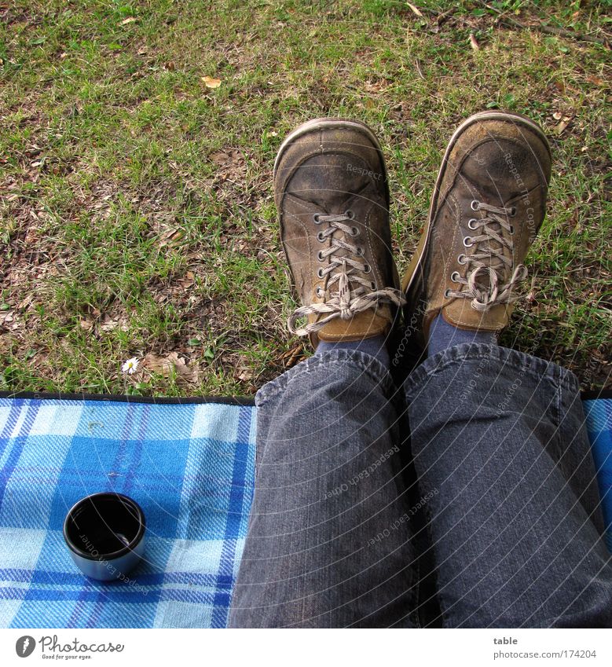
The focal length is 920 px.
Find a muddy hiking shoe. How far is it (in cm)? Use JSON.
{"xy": [480, 224], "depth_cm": 97.3}
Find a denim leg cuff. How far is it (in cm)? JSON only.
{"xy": [494, 357], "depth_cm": 88.6}
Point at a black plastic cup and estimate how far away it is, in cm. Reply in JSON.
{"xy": [105, 535], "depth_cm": 86.2}
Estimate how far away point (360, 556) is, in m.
0.766
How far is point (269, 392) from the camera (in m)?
0.910
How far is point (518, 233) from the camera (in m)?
0.977
